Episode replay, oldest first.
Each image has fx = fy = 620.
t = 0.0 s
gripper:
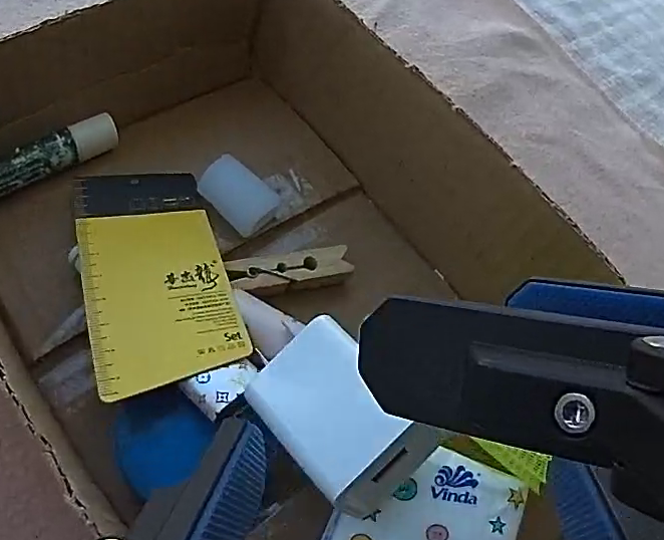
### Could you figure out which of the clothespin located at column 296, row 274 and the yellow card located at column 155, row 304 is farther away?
The clothespin, it's more distant.

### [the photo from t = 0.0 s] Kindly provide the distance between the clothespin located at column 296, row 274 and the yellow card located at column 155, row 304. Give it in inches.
Looks like 2 inches.

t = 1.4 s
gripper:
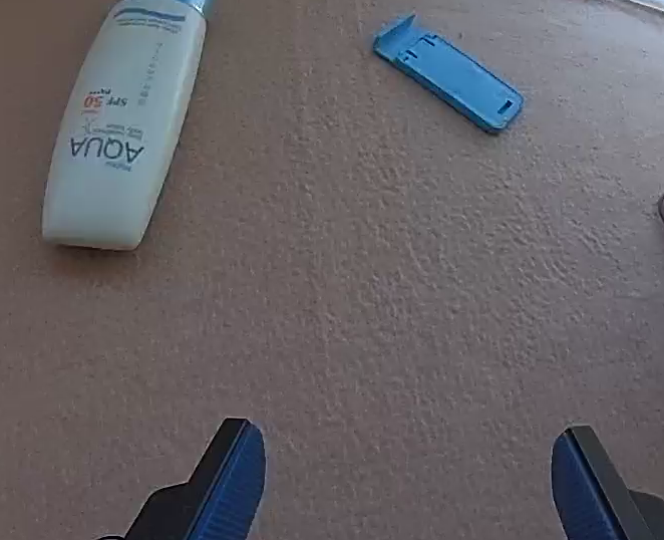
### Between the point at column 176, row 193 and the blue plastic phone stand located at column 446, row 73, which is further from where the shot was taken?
The blue plastic phone stand located at column 446, row 73 lies farther out.

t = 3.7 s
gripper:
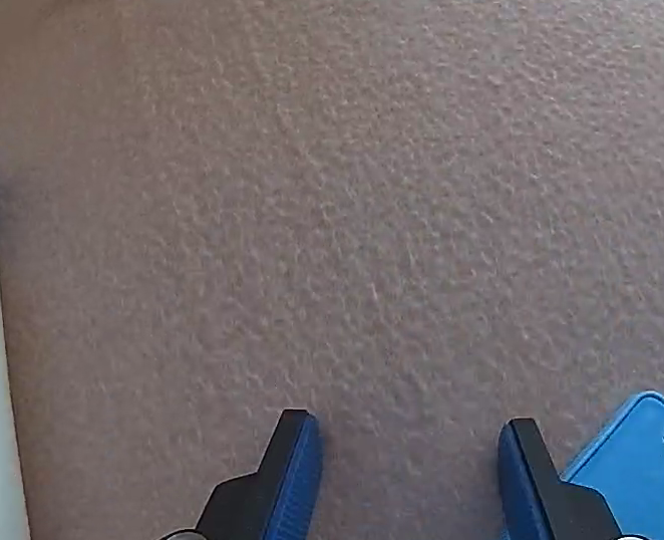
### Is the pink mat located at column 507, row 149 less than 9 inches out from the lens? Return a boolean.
True

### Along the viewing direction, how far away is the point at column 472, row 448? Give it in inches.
About 5 inches.

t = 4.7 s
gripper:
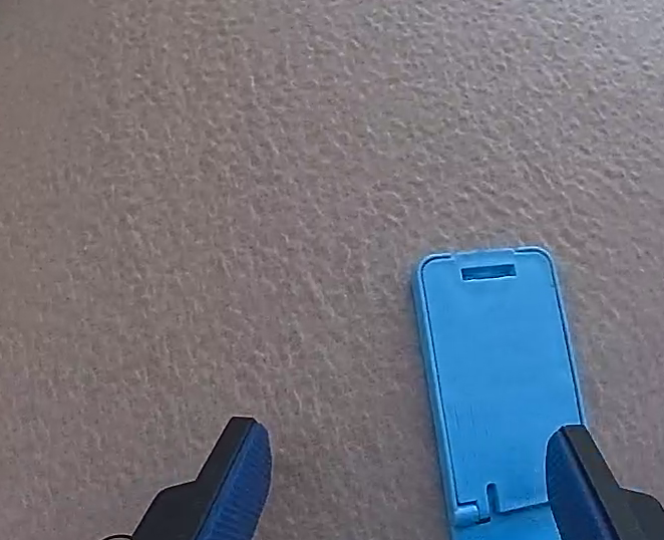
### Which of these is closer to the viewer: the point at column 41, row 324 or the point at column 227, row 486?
Pretty sure it's the point at column 227, row 486.

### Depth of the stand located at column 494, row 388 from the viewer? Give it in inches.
It's about 5 inches away.

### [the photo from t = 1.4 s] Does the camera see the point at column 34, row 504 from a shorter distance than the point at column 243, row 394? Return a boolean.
True

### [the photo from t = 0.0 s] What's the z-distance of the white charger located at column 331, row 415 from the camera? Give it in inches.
6 inches.

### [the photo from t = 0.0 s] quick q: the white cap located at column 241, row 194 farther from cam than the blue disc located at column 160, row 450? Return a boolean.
True

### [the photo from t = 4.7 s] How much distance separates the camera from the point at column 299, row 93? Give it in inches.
I'd estimate 6 inches.

